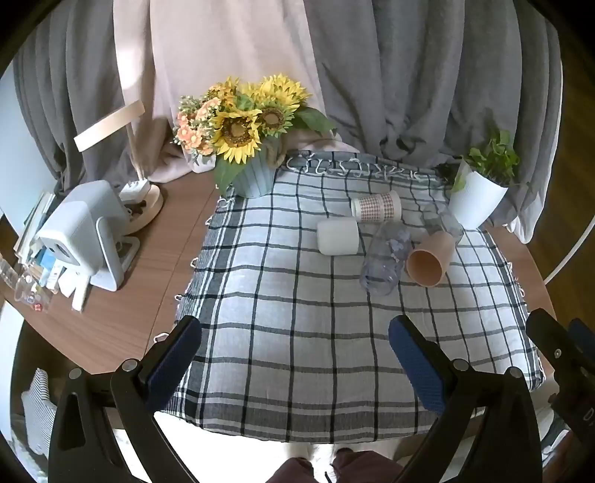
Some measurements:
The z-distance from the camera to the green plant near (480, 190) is 374 mm.
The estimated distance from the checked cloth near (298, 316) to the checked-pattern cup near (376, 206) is 258 mm.
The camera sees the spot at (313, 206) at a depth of 499 mm.
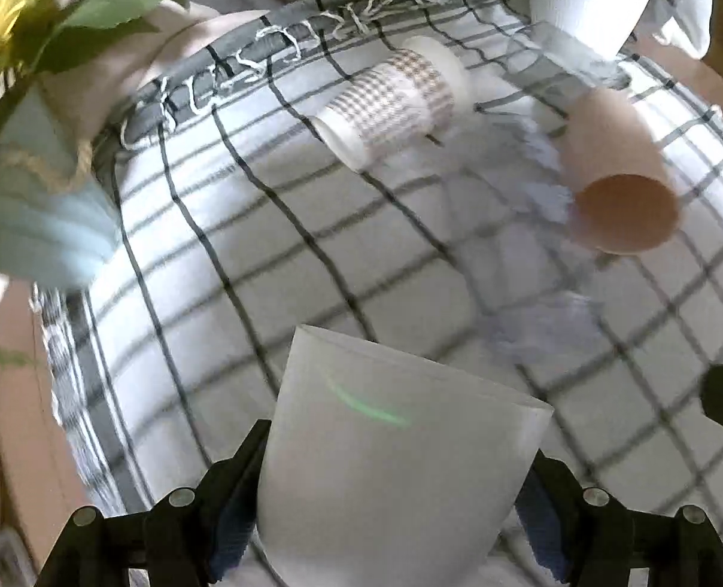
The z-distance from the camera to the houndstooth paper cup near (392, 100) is 205 mm.
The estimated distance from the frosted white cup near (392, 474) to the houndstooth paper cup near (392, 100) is 210 mm.
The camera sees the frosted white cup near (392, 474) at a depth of 64 mm.
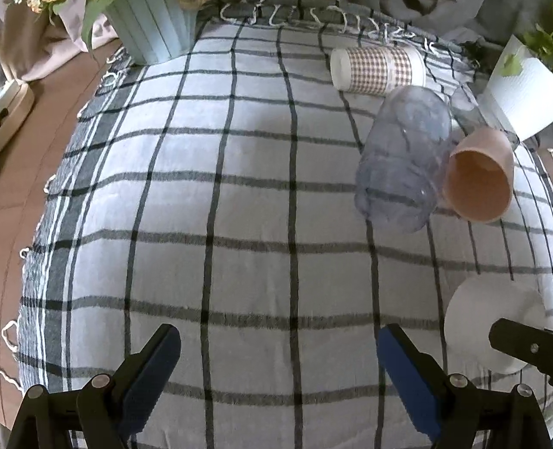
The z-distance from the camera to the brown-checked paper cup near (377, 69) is 227 mm.
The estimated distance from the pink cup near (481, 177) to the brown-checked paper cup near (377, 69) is 151 mm.
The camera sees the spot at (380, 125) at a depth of 183 mm.
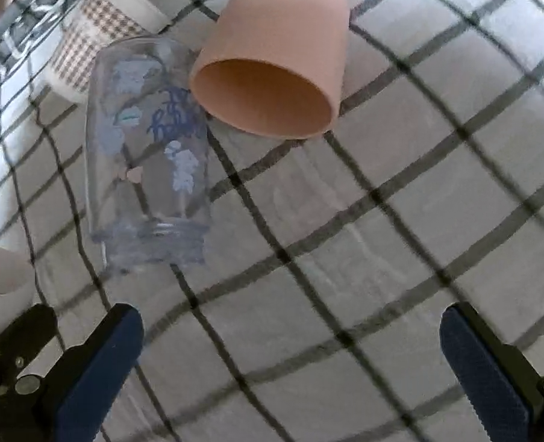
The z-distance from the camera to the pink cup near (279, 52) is 141 mm.
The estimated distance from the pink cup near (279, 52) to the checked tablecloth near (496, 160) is 122 mm.
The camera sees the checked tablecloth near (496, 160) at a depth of 165 mm.
